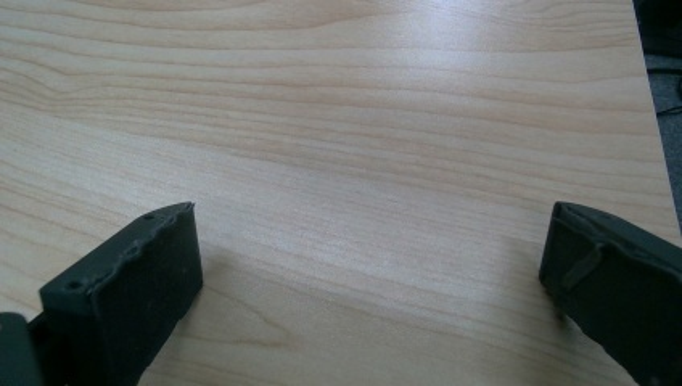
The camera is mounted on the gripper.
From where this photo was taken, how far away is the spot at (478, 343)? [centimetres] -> Its depth is about 9.1 cm.
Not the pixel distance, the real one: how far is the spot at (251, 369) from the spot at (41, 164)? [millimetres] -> 101 mm
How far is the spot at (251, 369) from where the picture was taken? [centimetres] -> About 8.9 cm from the camera.
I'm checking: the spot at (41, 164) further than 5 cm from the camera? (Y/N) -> Y
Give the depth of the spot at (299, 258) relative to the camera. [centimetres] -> It's about 10.2 cm away.
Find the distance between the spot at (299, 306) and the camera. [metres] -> Maybe 0.096 m.
